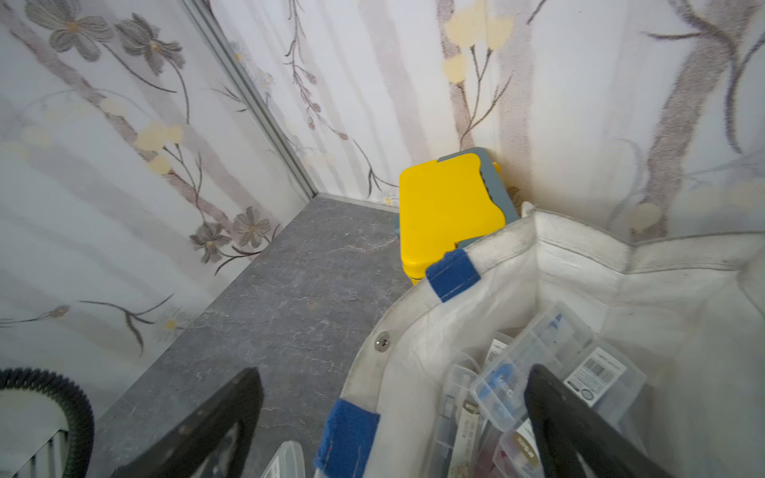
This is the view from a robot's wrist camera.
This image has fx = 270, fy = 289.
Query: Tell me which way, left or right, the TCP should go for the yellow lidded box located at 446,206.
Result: Easy: right.
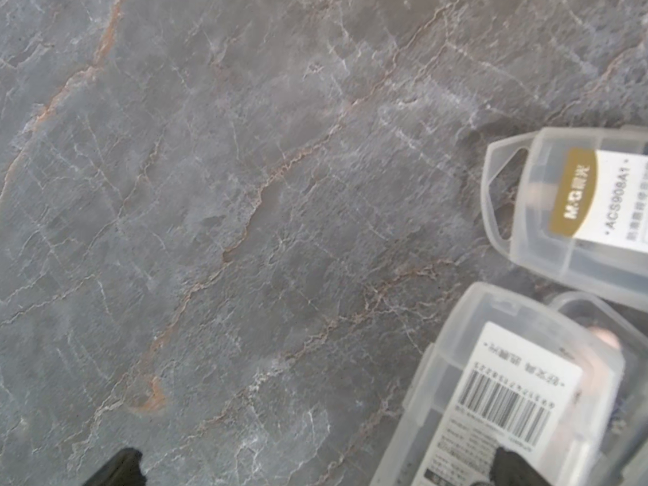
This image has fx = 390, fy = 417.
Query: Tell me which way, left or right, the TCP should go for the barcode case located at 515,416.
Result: Easy: right.
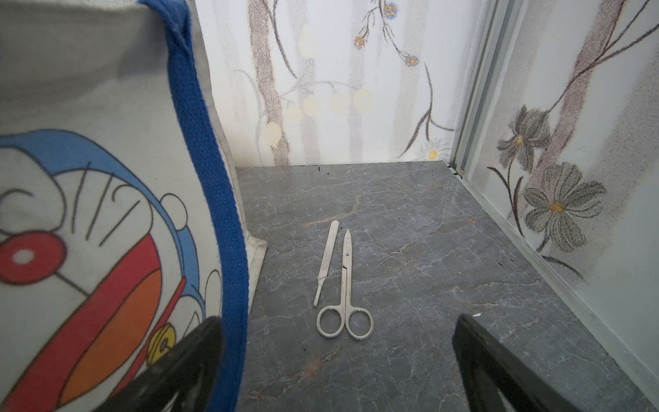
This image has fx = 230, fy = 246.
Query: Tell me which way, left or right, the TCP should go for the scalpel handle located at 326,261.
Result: Easy: left.
